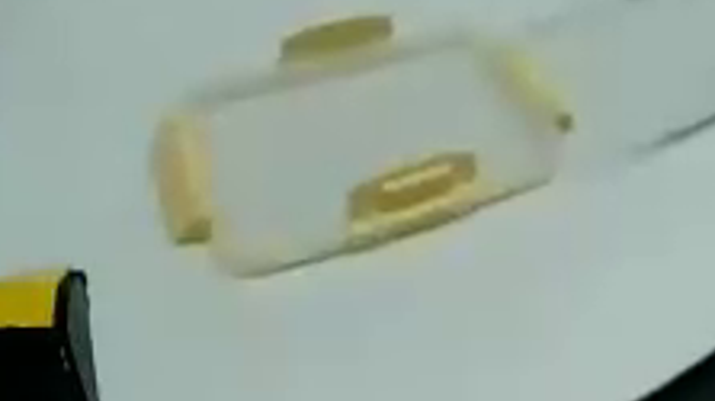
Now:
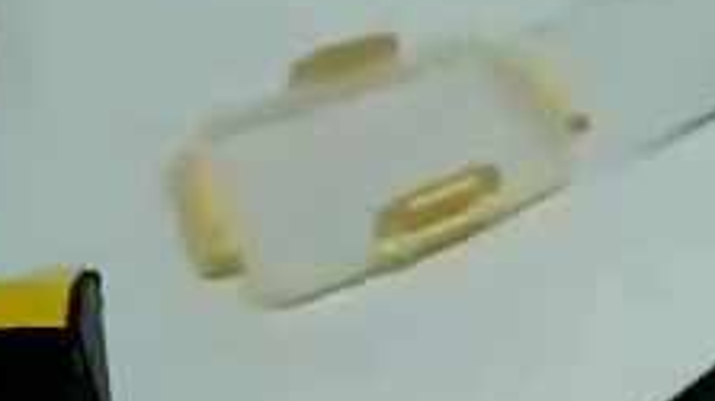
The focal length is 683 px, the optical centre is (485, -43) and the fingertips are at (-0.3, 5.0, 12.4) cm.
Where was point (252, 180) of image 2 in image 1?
[231, 149]
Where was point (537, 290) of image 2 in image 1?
[507, 281]
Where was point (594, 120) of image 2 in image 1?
[578, 120]
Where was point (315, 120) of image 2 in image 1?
[301, 95]
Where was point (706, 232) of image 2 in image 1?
[687, 239]
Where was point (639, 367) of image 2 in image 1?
[608, 365]
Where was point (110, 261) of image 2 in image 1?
[89, 227]
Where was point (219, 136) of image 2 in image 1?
[205, 105]
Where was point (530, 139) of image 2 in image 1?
[515, 133]
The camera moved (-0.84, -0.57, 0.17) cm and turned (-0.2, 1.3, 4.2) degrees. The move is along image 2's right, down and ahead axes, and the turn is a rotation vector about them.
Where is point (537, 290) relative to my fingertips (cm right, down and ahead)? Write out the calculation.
Same point in image 1: (507, 281)
Lens distortion: large, but it has little effect on this depth
Without the rotation = (507, 281) rotated by (0.2, -1.3, -4.2) degrees = (515, 276)
Parallax in x = 515 − 537 = -22 px
Pixels from centre = 515 − 485 = 30 px
Depth = (focal length × move right − pixels from centre × move ahead) ÷ parallax = (683 × (-0.84) − 30 × 0.17) ÷ (-22) = (-573.72 − 5.1) ÷ (-22) = -578.82 ÷ (-22) = 26.3 cm
Right of the camera ≈ 2.2 cm
Down from the camera ≈ 14.0 cm
From the fingertips = (right, down, depth) − fingertips = (2.2, 14.0, 26.3) − (-0.3, 5.0, 12.4) = (2.5, 9.0, 13.9) cm
Between the fingers? no
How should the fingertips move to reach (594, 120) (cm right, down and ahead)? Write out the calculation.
Same point in image 1: (578, 120)
Lens distortion: too large to triangulate
Depth ≈ 35.8 cm
Right of the camera ≈ 5.9 cm
Down from the camera ≈ 8.8 cm
From the fingertips = (right, down, depth) − fingertips = (5.9, 8.8, 35.8) − (-0.3, 5.0, 12.4) = (6.2, 3.8, 23.4) cm
Between the fingers? no
